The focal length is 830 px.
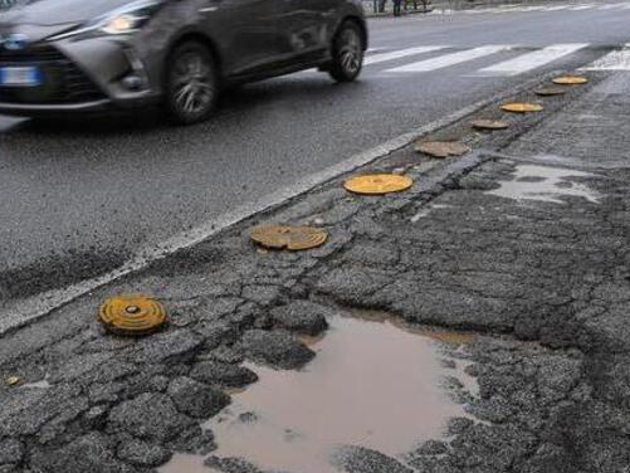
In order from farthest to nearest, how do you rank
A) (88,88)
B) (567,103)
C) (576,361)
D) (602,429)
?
(567,103)
(88,88)
(576,361)
(602,429)

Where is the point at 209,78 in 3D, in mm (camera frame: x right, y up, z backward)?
(-895, 1337, -6954)

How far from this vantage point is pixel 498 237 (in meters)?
3.82

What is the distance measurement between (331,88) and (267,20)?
1.66 meters

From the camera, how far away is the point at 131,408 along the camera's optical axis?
91.7 inches

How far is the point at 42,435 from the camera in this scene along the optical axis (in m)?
2.19

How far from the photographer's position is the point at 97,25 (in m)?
6.20

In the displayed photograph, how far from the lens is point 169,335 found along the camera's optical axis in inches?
110

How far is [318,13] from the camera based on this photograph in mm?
8300

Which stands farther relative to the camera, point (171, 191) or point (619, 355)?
point (171, 191)

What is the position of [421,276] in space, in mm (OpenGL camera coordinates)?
(426, -157, -3342)

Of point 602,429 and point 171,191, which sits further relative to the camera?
point 171,191

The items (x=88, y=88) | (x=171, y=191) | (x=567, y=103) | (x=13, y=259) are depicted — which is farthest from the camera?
(x=567, y=103)

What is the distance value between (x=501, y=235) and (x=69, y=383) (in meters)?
2.14

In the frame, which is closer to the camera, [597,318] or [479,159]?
[597,318]

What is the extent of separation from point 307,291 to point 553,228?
4.58 ft

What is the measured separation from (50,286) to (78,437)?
49.8 inches

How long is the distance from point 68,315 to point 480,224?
2001mm

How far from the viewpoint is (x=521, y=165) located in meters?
5.25

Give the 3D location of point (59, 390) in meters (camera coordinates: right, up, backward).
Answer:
(-0.74, -0.45, -2.42)

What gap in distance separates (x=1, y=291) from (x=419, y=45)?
1322 cm

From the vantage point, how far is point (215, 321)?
2.90 meters

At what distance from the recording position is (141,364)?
2.58 m
